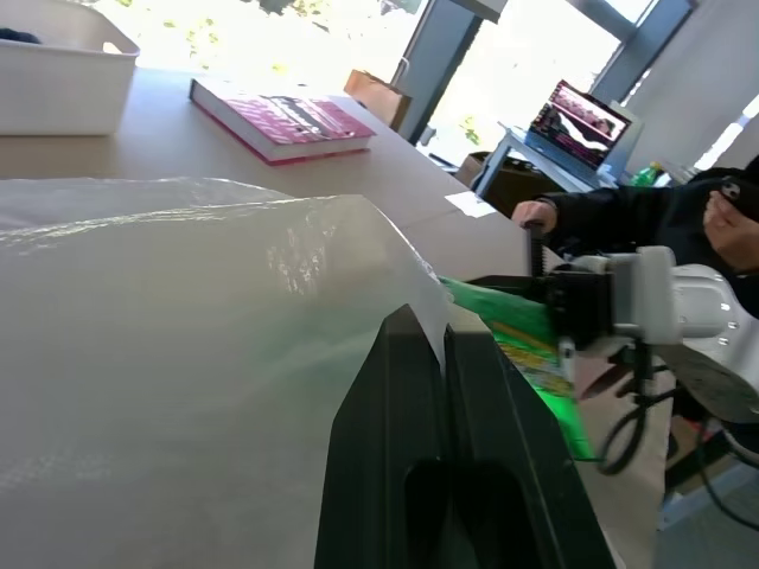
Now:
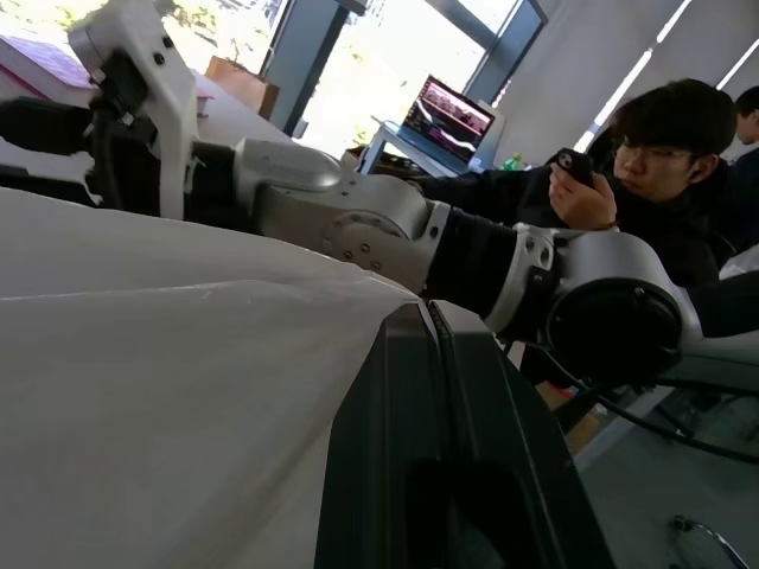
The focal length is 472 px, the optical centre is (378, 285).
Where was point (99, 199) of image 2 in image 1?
hidden
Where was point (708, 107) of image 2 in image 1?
out of view
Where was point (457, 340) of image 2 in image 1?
on the gripper
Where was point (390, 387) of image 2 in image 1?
on the gripper
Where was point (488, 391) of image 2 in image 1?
on the gripper
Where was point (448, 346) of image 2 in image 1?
on the gripper
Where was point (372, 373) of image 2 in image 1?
on the gripper
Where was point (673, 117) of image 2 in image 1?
out of view
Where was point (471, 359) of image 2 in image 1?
on the gripper
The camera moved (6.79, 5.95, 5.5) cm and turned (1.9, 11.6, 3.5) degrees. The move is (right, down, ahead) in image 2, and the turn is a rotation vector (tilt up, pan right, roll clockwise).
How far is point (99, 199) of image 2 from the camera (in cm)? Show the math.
Same point in image 1: hidden, so can't triangulate
Estimated depth: about 21.4 cm
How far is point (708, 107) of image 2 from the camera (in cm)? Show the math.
Same point in image 1: out of view, so can't triangulate
Estimated depth: about 87.9 cm
